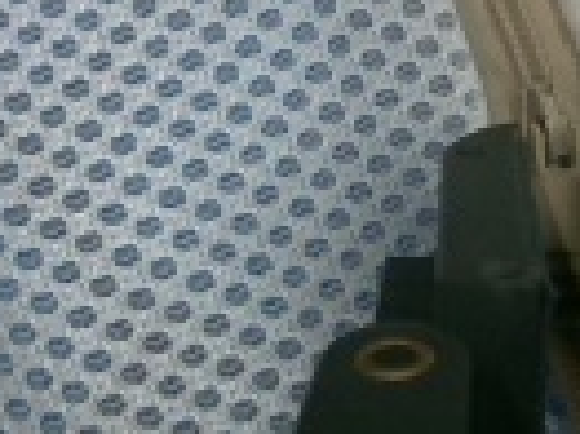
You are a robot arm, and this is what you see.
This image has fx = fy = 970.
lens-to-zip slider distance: 3.7 in
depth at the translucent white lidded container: Not visible
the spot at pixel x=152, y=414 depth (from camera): 3.8 in
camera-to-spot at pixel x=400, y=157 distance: 3.9 in
